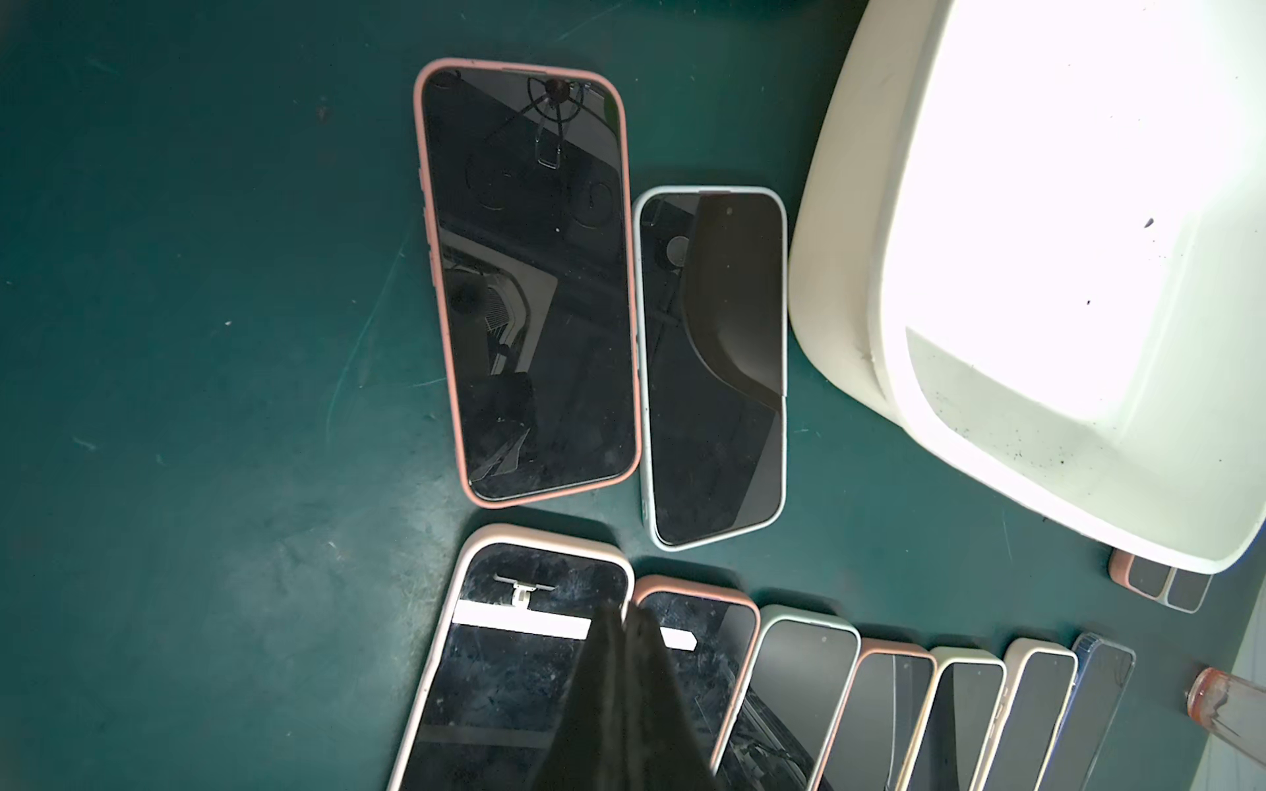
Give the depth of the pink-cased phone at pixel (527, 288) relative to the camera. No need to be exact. 17 cm
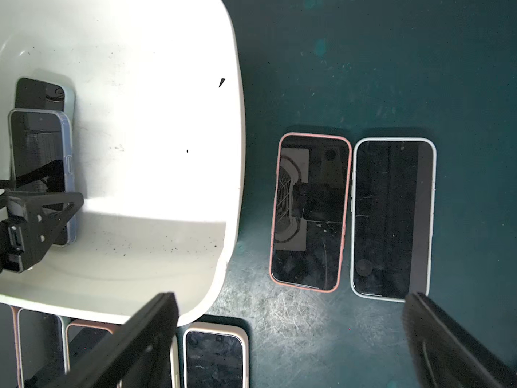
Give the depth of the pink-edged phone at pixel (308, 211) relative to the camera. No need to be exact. 26 cm
